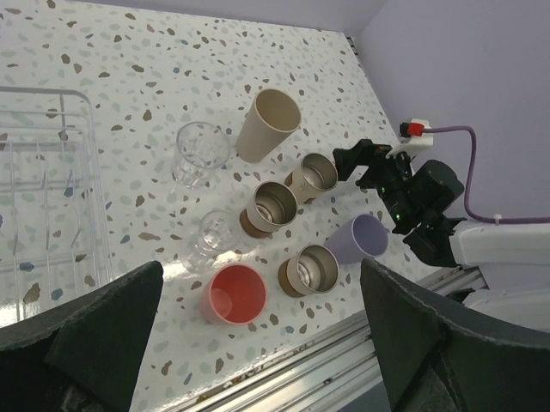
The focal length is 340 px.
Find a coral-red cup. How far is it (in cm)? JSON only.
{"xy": [235, 293], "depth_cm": 50.6}
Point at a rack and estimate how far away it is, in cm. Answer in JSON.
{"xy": [51, 197], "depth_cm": 46.5}
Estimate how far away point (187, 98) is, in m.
0.634
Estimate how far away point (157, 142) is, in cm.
57.1
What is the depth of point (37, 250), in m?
0.435
